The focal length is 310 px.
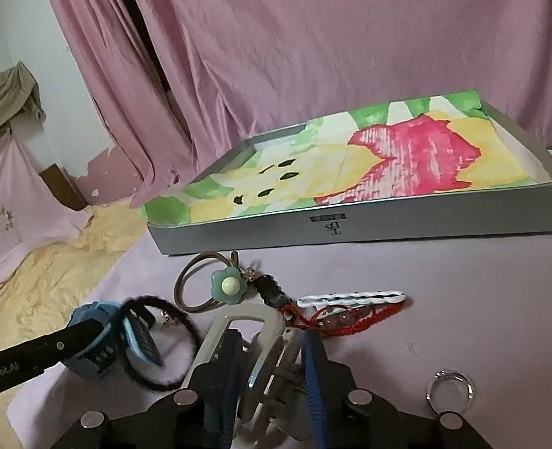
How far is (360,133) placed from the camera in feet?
1.22

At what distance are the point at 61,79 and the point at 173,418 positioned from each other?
2336mm

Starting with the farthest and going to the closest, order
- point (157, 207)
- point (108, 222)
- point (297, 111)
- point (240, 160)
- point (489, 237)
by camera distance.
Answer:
point (108, 222) > point (297, 111) > point (240, 160) > point (157, 207) > point (489, 237)

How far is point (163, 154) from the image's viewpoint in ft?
5.29

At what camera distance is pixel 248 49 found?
93.0 cm

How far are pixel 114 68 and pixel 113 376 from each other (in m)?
1.61

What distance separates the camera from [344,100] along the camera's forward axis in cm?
93.0

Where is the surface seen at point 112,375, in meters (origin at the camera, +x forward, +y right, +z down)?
(0.172, -0.114, 0.101)

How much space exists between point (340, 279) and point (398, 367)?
71mm

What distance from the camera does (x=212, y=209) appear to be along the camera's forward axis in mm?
331

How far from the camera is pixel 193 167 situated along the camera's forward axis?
150.0cm

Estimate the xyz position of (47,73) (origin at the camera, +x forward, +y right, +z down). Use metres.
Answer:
(1.576, -1.615, -1.160)

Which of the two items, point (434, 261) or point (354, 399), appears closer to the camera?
point (354, 399)

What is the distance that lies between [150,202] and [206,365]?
0.797 ft

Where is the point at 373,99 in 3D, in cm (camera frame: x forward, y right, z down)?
(90.0, 31.2, -40.7)

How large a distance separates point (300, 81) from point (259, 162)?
0.66 meters

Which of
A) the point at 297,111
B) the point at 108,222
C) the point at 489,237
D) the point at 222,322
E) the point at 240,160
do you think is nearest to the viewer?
the point at 222,322

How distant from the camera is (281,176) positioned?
1.166 feet

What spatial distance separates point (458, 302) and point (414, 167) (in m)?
0.17

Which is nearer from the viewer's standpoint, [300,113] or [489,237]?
[489,237]

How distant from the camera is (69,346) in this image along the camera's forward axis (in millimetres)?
145

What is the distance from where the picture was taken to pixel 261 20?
2.870 feet

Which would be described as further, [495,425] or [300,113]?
[300,113]
